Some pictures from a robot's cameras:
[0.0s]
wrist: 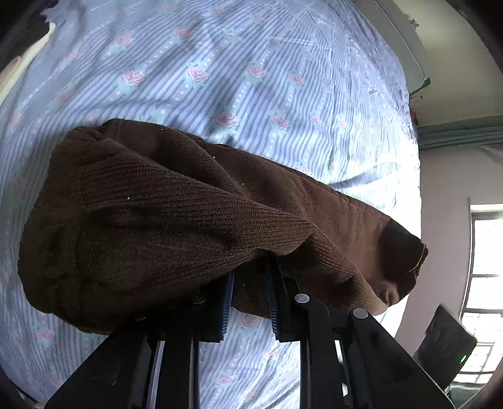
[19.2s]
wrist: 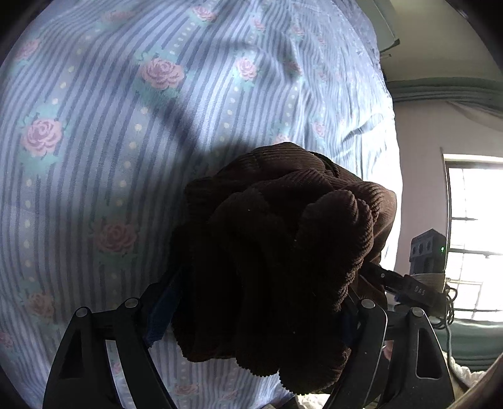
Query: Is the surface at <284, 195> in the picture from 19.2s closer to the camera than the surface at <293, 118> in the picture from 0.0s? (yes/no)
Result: yes
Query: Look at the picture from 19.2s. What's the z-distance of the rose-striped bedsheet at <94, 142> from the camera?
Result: 2.6 inches
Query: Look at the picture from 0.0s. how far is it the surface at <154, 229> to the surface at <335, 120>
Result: 11.3 inches
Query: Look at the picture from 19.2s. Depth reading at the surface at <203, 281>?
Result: 3.6 inches
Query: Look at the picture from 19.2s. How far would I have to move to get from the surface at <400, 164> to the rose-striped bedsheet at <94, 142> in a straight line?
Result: 83.2 inches
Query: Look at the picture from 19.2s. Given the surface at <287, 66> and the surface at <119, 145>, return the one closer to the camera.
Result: the surface at <119, 145>
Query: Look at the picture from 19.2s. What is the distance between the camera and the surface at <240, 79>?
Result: 4.5 inches
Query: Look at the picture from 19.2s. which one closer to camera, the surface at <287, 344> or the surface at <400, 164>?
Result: the surface at <287, 344>
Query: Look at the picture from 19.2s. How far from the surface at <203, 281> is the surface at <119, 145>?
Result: 3.1 inches
